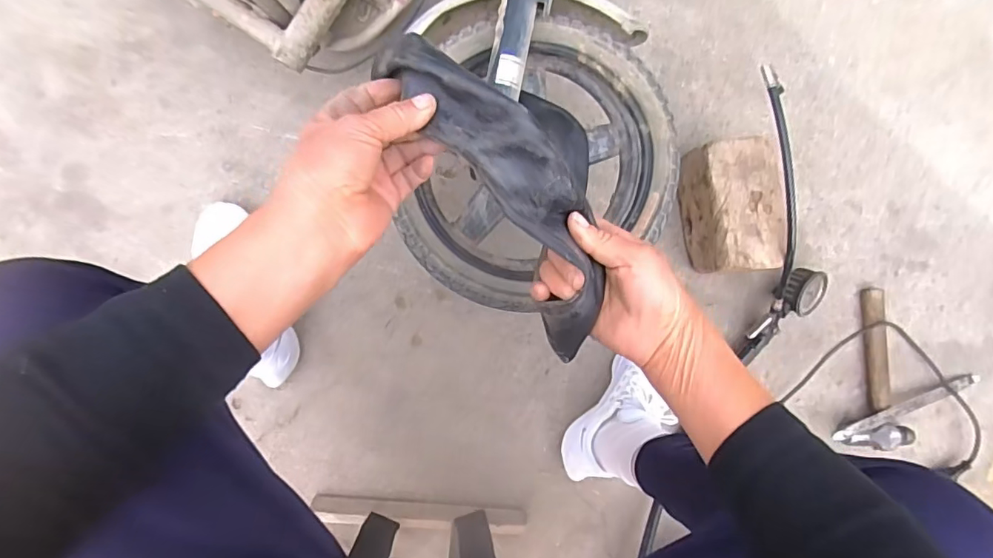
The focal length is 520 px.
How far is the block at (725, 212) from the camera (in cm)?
78.2
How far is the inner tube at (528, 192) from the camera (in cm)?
36.3
